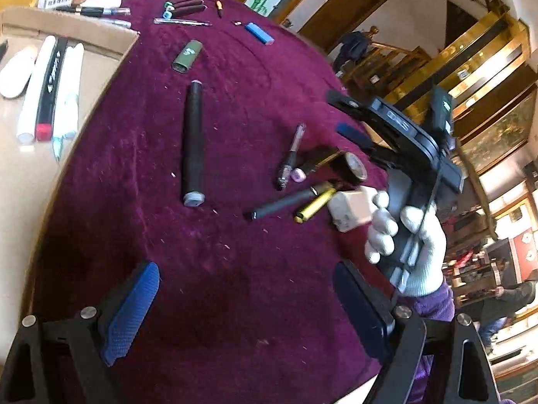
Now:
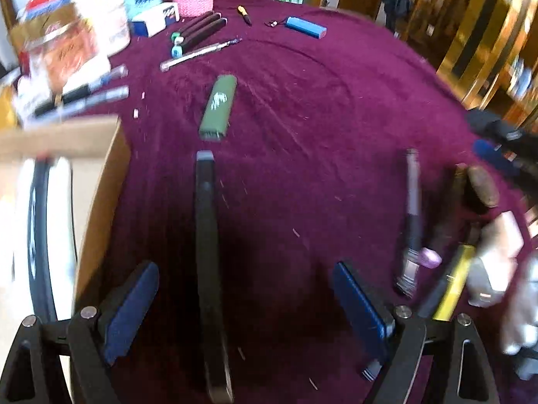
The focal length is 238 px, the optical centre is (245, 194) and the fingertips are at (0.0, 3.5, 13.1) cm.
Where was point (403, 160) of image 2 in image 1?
[295, 128]
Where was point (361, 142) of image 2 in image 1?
[267, 106]
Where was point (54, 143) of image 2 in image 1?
[80, 32]
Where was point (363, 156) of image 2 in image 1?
[266, 113]
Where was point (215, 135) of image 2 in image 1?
[183, 68]
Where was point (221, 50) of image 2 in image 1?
[196, 26]
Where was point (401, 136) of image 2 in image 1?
[298, 116]
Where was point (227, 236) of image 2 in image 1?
[176, 116]
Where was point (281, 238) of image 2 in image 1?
[205, 127]
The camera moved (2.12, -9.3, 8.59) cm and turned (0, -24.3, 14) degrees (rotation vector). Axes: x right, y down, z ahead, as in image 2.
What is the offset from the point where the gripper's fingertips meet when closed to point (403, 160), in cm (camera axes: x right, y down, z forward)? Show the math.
In image 1: (295, 128)
Lens distortion: large, but it has little effect on this depth
Corrected for the turn = (295, 128) rotated by (0, 24.3, -14) degrees = (394, 89)
Parallax in y = 89 − 160 = -71 px
Pixels from centre = 89 − 194 = -105 px
Depth = (focal length × move down − pixels from centre × move ahead) / parallax = (238 × (-9.3) − (-105) × 8.59) / (-71) = (-2213.4 − (-901.95)) / (-71) = -1311.45 / (-71) = 18.5 cm
Right of the camera ≈ 14.8 cm
Down from the camera ≈ -3.2 cm
From the fingertips = (right, down, depth) − fingertips = (14.8, -3.2, 18.5) − (0.0, 3.5, 13.1) = (14.8, -6.7, 5.4) cm
Between the fingers? no
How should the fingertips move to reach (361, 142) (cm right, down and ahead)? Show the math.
In image 1: (267, 106)
Lens distortion: large, but it has little effect on this depth
Corrected for the turn = (267, 106) rotated by (0, 24.3, -14) degrees = (352, 79)
Parallax in y = 79 − 142 = -63 px
Pixels from centre = 79 − 194 = -115 px
Depth = (focal length × move down − pixels from centre × move ahead) / parallax = (238 × (-9.3) − (-115) × 8.59) / (-63) = (-2213.4 − (-987.85)) / (-63) = -1225.55 / (-63) = 19.5 cm
Right of the camera ≈ 10.6 cm
Down from the camera ≈ -4.8 cm
From the fingertips = (right, down, depth) − fingertips = (10.6, -4.8, 19.5) − (0.0, 3.5, 13.1) = (10.6, -8.3, 6.4) cm
Between the fingers? no
